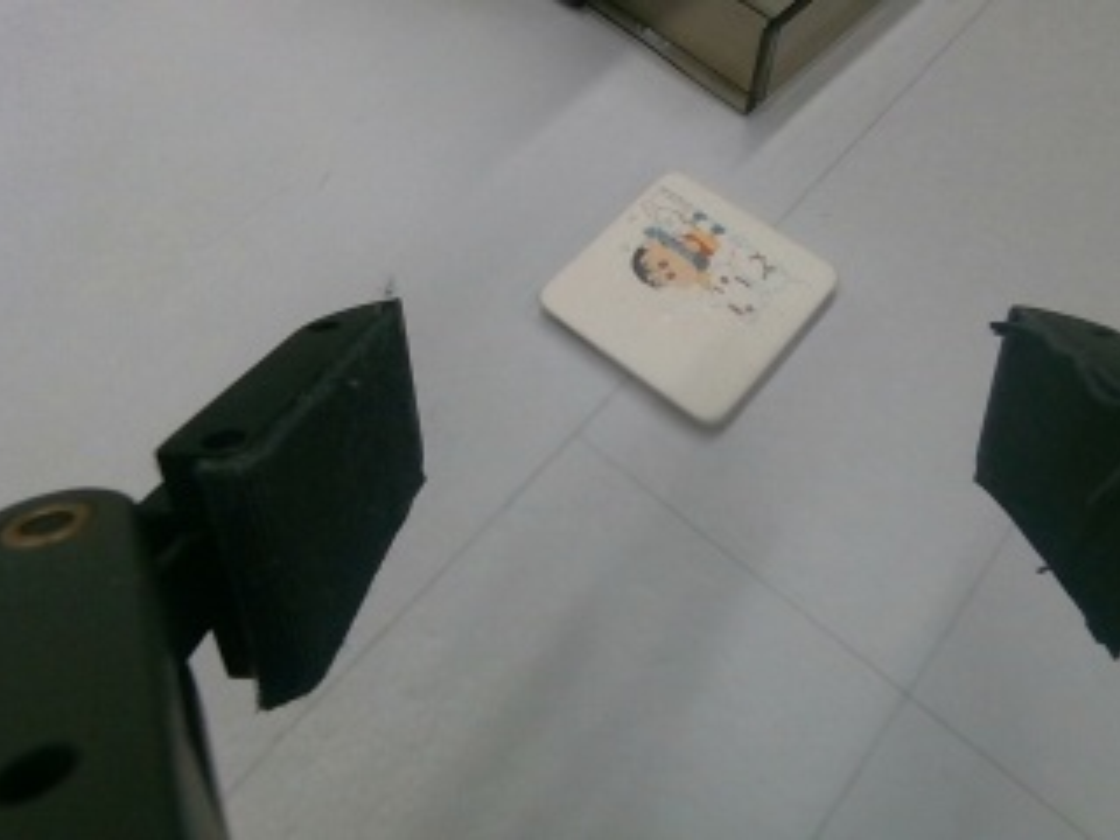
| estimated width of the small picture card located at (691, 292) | 5.6 cm |
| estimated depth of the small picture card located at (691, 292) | 19.3 cm |
